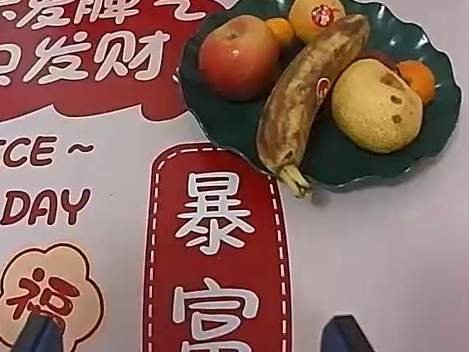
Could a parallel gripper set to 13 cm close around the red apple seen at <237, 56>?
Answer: Yes.
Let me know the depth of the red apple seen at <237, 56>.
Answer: Roughly 38 cm.
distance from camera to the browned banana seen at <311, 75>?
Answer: Roughly 35 cm.
